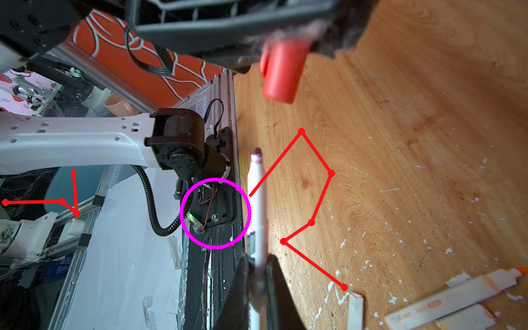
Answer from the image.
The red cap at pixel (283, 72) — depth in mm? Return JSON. {"answer_mm": 55}
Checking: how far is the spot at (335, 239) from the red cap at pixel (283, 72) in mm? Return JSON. {"answer_mm": 234}
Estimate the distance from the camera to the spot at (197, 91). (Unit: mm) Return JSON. {"answer_mm": 578}
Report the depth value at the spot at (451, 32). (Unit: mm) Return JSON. {"answer_mm": 269}
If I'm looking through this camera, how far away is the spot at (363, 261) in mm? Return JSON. {"answer_mm": 212}
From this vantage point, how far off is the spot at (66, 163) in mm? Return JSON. {"answer_mm": 246}
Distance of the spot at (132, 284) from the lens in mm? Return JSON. {"answer_mm": 375}
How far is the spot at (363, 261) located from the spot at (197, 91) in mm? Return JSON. {"answer_mm": 572}
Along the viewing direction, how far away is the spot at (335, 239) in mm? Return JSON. {"answer_mm": 235}
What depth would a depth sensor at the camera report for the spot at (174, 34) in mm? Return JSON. {"answer_mm": 67}
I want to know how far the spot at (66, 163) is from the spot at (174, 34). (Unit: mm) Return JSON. {"answer_mm": 292}
